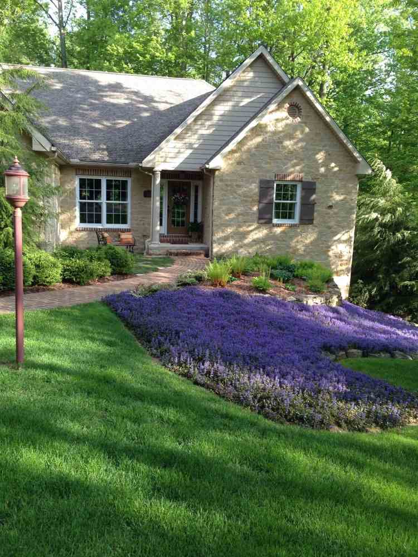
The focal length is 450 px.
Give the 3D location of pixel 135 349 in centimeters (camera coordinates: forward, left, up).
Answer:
(684, 112, -108)

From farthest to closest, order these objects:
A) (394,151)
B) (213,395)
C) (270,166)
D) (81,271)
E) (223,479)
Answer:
(394,151), (270,166), (81,271), (213,395), (223,479)

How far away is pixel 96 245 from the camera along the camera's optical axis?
56.5 feet

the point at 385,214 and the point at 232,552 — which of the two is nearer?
the point at 232,552

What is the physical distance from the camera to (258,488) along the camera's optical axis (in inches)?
141

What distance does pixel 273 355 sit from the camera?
6859 millimetres

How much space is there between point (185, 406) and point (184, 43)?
30185 millimetres

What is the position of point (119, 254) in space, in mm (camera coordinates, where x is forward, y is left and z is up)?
(12312, 2450, 664)

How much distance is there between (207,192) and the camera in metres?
17.4

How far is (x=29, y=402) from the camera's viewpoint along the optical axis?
4.65 meters

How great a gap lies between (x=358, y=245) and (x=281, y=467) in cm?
1650

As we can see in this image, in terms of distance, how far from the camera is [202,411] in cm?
493

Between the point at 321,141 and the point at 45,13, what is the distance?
80.4 feet

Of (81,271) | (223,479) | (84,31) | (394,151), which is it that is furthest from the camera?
(84,31)

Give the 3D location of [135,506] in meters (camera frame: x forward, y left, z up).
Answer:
(3.22, 0.53, -1.64)

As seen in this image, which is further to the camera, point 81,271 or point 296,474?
point 81,271

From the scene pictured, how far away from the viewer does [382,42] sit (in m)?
28.4

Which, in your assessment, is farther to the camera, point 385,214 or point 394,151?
point 394,151

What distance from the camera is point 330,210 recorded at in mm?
16391

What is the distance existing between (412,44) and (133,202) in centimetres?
1136

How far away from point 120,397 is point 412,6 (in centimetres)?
1476

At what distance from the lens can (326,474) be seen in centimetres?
389

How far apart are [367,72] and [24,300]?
26.7m
